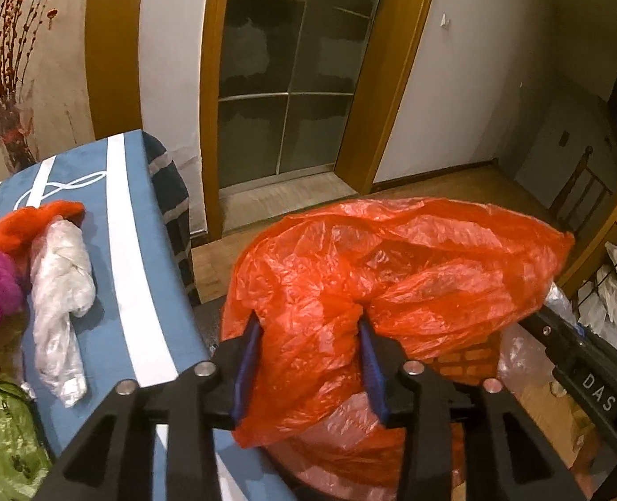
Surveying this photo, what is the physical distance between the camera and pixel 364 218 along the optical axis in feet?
0.38

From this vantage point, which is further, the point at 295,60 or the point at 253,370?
the point at 295,60

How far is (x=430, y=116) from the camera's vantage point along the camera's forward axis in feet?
5.06

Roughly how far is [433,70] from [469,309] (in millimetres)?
1709

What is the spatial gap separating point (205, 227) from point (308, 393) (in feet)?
3.81

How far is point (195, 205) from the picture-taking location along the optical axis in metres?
1.03

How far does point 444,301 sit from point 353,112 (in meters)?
1.63

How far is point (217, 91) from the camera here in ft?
2.45

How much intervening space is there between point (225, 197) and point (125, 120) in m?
0.85

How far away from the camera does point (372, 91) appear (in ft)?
4.30

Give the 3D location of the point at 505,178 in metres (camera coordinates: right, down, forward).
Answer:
(2.660, -0.981, 2.880)

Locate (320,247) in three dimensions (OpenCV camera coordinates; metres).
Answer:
(0.005, -0.001, 0.115)

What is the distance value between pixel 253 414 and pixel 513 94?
3.50 meters

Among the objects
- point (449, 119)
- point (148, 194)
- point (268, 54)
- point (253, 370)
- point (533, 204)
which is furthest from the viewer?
point (533, 204)

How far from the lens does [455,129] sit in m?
1.84

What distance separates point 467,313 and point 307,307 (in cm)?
7.2

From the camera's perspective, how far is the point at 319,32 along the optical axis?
3.365ft

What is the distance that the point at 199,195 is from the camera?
1.01 m

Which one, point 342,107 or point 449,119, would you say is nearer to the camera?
point 342,107

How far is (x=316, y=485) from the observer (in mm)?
118

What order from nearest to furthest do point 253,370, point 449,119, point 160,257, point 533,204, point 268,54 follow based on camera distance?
point 253,370 → point 160,257 → point 268,54 → point 449,119 → point 533,204

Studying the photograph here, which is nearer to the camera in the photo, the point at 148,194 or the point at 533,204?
the point at 148,194

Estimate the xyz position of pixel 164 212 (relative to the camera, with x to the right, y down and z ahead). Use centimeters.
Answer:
(-30.1, -7.9, 51.0)
